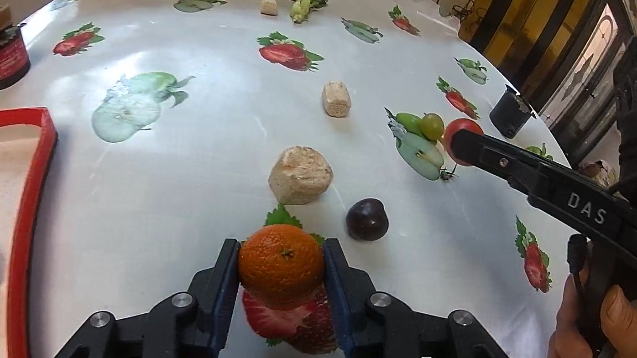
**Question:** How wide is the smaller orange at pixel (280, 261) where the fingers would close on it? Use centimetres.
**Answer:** 3.3 cm

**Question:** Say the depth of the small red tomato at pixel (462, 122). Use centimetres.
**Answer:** 15.8 cm

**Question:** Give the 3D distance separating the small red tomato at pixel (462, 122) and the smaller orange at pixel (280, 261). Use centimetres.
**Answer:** 15.1 cm

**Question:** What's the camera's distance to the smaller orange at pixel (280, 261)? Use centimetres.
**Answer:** 10.0 cm

